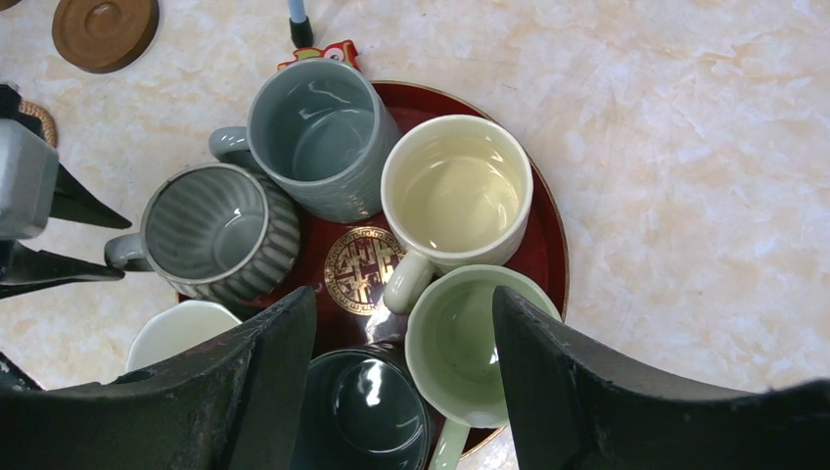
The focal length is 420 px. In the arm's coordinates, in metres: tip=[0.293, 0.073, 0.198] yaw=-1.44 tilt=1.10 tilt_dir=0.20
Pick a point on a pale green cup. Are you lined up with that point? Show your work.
Pale green cup: at (450, 338)
Where the gripper would land if lowered straight down: (429, 311)
Offset right in the image ≈ 0.011 m
Offset up in the image ≈ -0.016 m
Image right, in the arm's axes = (cos(yaw), sin(yaw)) = (cos(-1.44), sin(-1.44)) = (0.130, -0.991)
Image up, in the arm's axes = (-sin(yaw), cos(yaw)) = (0.991, 0.130)
Move = offset right × image right + offset up × image up = 0.011 × (0.130, -0.991) + (-0.016) × (0.991, 0.130) = (-0.014, -0.013) m
New position = tip + move = (0.293, 0.073) + (-0.014, -0.013) = (0.279, 0.060) m
Distance to move = √((-0.014)² + (-0.013)²) = 0.019 m
Lined up (within 0.02 m)? 0.019 < 0.02, so yes
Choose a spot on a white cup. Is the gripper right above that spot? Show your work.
White cup: at (456, 178)
Where the gripper would land if lowered straight down: (429, 311)
Offset right in the image ≈ 0.015 m
Offset up in the image ≈ 0.106 m
Image right, in the arm's axes = (cos(yaw), sin(yaw)) = (cos(-1.44), sin(-1.44)) = (0.130, -0.991)
Image up, in the arm's axes = (-sin(yaw), cos(yaw)) = (0.991, 0.130)
Move = offset right × image right + offset up × image up = 0.015 × (0.130, -0.991) + 0.106 × (0.991, 0.130) = (0.107, -0.001) m
New position = tip + move = (0.293, 0.073) + (0.107, -0.001) = (0.400, 0.072) m
Distance to move = √(0.107² + (-0.001)²) = 0.107 m
Lined up (within 0.02 m)? 0.107 ≥ 0.02, so no
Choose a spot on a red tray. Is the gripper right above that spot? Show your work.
Red tray: at (349, 252)
Where the gripper would land if lowered straight down: (429, 311)
Offset right in the image ≈ -0.073 m
Offset up in the image ≈ 0.051 m
Image right, in the arm's axes = (cos(yaw), sin(yaw)) = (cos(-1.44), sin(-1.44)) = (0.130, -0.991)
Image up, in the arm's axes = (-sin(yaw), cos(yaw)) = (0.991, 0.130)
Move = offset right × image right + offset up × image up = -0.073 × (0.130, -0.991) + 0.051 × (0.991, 0.130) = (0.041, 0.079) m
New position = tip + move = (0.293, 0.073) + (0.041, 0.079) = (0.334, 0.152) m
Distance to move = √(0.041² + 0.079²) = 0.089 m
Lined up (within 0.02 m)? 0.089 ≥ 0.02, so no
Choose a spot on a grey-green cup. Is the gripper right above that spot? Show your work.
Grey-green cup: at (321, 134)
Where the gripper would land if lowered straight down: (429, 311)
Offset right in the image ≈ -0.095 m
Offset up in the image ≈ 0.146 m
Image right, in the arm's axes = (cos(yaw), sin(yaw)) = (cos(-1.44), sin(-1.44)) = (0.130, -0.991)
Image up, in the arm's axes = (-sin(yaw), cos(yaw)) = (0.991, 0.130)
Move = offset right × image right + offset up × image up = -0.095 × (0.130, -0.991) + 0.146 × (0.991, 0.130) = (0.132, 0.113) m
New position = tip + move = (0.293, 0.073) + (0.132, 0.113) = (0.425, 0.186) m
Distance to move = √(0.132² + 0.113²) = 0.174 m
Lined up (within 0.02 m)? 0.174 ≥ 0.02, so no
